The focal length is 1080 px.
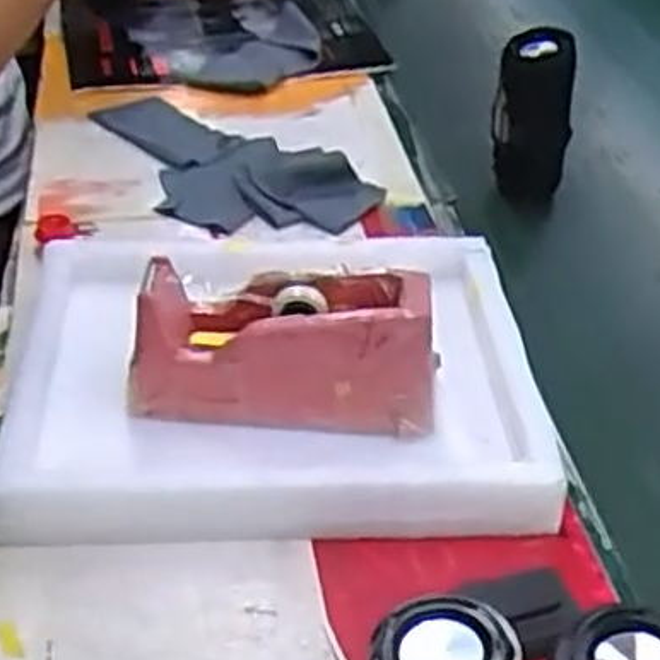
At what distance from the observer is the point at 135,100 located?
1.208 meters

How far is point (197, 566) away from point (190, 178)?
1.585 feet

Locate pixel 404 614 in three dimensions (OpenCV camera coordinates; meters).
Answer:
(0.031, 0.118, 0.443)

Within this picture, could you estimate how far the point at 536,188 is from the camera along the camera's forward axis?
43.81 inches

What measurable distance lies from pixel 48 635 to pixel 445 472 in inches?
10.02

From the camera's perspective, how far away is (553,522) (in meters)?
0.672

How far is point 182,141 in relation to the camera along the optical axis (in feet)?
3.624

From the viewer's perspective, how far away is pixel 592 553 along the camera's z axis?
677mm

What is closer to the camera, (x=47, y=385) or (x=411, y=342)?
(x=411, y=342)

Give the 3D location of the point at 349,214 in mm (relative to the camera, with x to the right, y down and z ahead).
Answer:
(18, -105, 1002)

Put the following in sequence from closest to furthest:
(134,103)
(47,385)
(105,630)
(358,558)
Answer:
(105,630), (358,558), (47,385), (134,103)

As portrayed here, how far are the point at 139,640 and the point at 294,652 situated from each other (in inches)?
3.50

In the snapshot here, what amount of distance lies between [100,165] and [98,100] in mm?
155

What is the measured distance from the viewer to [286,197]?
0.997m

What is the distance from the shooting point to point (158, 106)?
3.854 ft

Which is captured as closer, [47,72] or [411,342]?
[411,342]

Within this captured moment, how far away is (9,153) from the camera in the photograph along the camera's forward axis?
1344 mm

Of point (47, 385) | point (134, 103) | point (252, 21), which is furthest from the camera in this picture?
point (252, 21)

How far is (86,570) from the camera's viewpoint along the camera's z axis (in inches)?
25.42

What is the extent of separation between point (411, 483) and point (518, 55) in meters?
0.500

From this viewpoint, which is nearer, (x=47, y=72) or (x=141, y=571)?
(x=141, y=571)

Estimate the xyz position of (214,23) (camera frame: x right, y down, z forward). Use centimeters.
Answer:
(-14.7, -38.8, 139.1)

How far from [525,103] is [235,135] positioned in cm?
29.6
